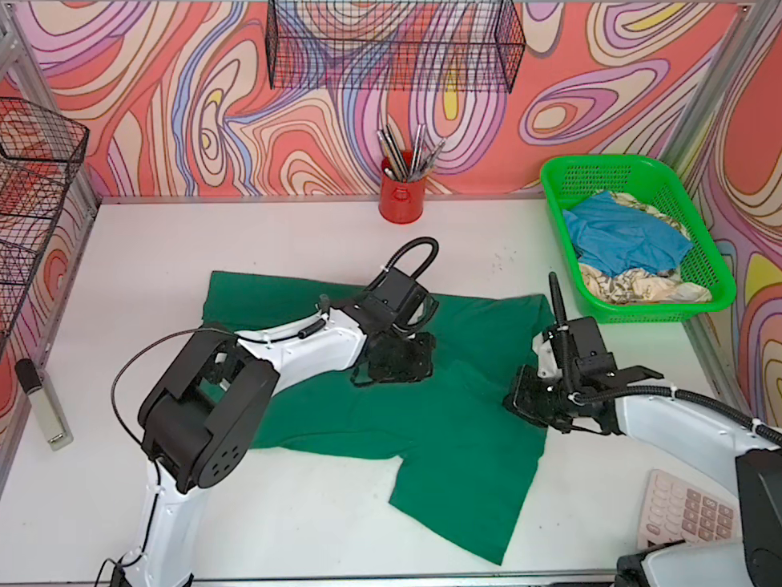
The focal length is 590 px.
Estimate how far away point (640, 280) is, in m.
1.048
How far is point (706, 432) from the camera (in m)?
0.532
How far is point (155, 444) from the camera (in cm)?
54.6
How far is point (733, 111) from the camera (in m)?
1.040
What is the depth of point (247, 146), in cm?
118.9
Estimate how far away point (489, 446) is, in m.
0.900
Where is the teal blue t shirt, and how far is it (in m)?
(609, 235), 1.110 m
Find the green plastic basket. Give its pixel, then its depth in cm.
(637, 240), 108.7 cm
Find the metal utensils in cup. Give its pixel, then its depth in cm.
(405, 165), 117.6 cm
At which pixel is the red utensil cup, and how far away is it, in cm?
(401, 201), 116.3 cm
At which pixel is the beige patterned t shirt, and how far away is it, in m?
(628, 287), 1.043 m
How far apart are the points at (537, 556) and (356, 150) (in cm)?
78.6
